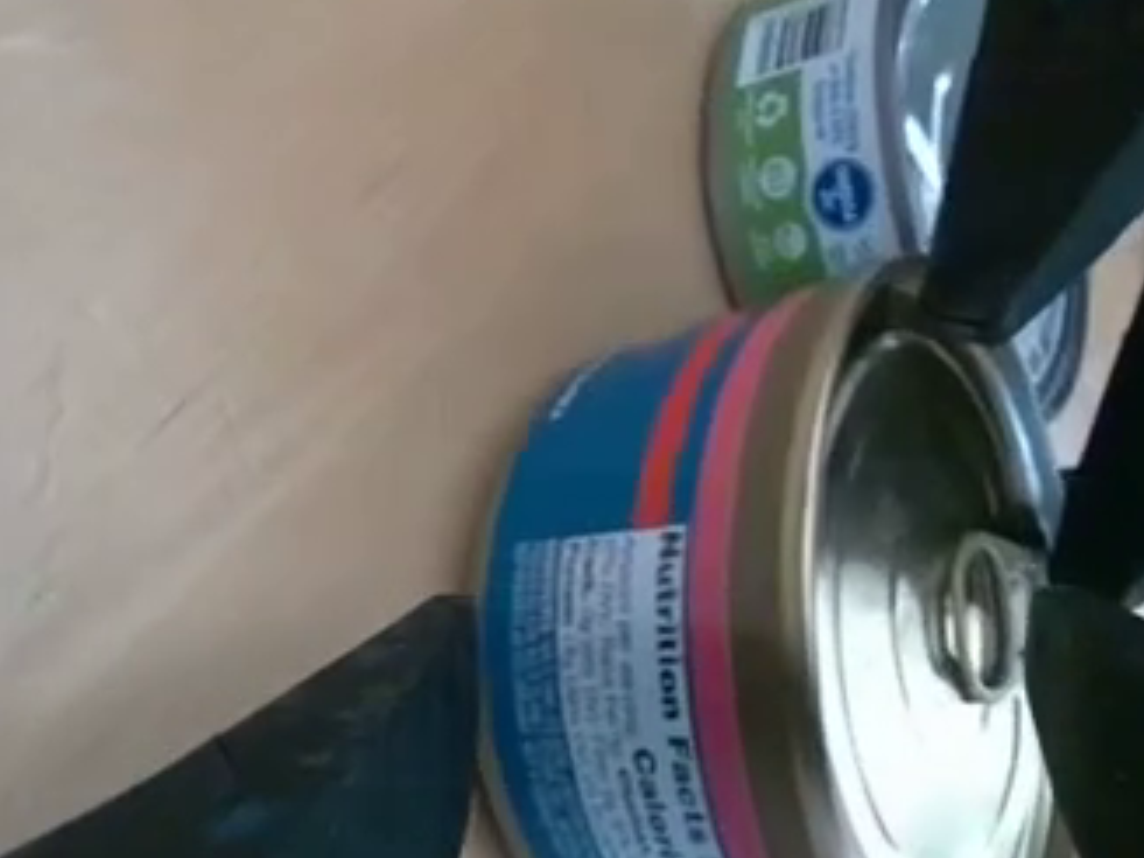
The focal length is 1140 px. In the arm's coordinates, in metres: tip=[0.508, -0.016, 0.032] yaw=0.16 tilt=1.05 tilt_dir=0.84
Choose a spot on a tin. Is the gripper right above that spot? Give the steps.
Tin: at (771, 642)
Spot straight below the gripper: (738, 662)
Gap right in the picture ≈ -0.002 m
Gap up in the picture ≈ 0.001 m
Picture right, in the arm's axes = (cos(yaw), sin(yaw)) = (cos(0.16), sin(0.16)) = (0.987, 0.159)
Picture up, in the arm's axes = (-sin(yaw), cos(yaw)) = (-0.159, 0.987)
Move = gap right * picture right + gap up * picture up = -0.002 * (0.987, 0.159) + 0.001 * (-0.159, 0.987) = (-0.002, 0.001) m
Goal = tip + move = (0.508, -0.016) + (-0.002, 0.001) = (0.506, -0.015) m
Distance to move = sqrt((-0.002)^2 + 0.001^2) = 0.002 m
Lined up (within 0.02 m)? 0.002 < 0.02, so yes
